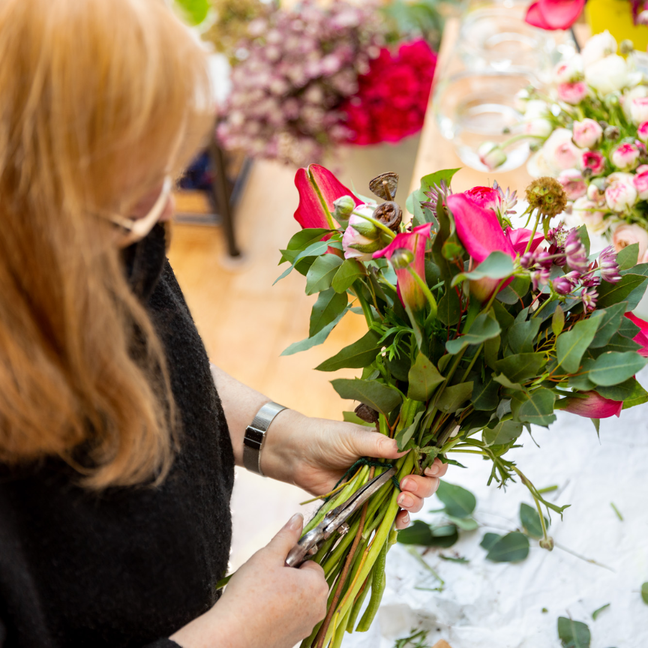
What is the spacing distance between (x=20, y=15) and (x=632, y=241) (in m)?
0.72

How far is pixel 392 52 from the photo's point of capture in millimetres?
1661

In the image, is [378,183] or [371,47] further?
[371,47]

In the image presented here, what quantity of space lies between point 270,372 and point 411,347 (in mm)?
1328

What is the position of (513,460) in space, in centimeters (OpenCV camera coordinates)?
(27, 19, 84)

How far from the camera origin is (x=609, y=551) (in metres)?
0.76

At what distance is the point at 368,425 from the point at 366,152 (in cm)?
117

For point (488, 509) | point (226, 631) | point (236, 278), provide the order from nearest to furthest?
1. point (226, 631)
2. point (488, 509)
3. point (236, 278)

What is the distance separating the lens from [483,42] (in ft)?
4.50

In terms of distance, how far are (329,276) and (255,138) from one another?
4.20ft

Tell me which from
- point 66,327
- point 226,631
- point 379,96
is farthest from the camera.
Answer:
point 379,96

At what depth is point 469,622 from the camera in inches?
28.2

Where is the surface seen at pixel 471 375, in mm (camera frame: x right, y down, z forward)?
(146, 51, 585)

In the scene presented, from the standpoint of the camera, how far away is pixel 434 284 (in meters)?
0.56

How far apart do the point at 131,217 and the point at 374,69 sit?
135 cm

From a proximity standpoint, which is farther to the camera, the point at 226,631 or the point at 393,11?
the point at 393,11

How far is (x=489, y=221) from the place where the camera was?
18.9 inches

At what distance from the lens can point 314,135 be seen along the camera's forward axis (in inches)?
66.2

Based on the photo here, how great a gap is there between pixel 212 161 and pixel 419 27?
30.6 inches

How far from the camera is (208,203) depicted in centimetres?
221

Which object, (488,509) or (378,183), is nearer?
(378,183)

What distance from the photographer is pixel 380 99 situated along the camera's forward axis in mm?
1594

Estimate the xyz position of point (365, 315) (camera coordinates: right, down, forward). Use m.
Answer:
(0.04, -0.01, 0.60)
